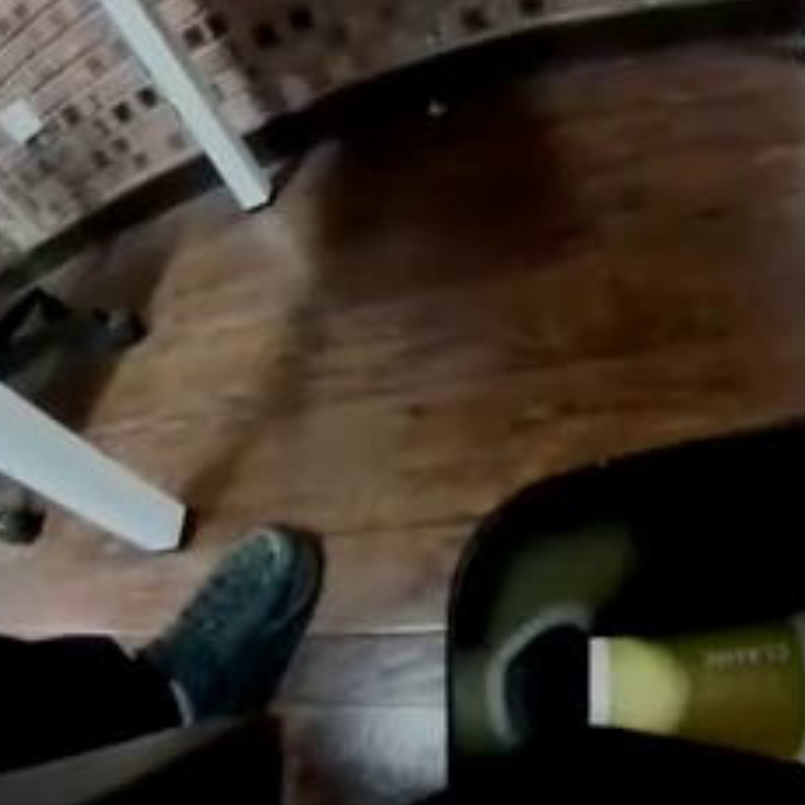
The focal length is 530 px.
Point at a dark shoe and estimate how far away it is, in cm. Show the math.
Pixel: (229, 617)
Opposite edges: (200, 588), (289, 662)
Apparent size = sqrt((289 - 200)^2 + (662 - 588)^2) = 116 px
Real size ≈ 10.6 cm
Distance from the camera = focal length * real size / apparent size = 530 * 10.6 / 116 = 48.4 cm
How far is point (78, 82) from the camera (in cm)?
86.6
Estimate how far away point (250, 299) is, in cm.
80.6
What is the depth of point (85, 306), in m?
1.07
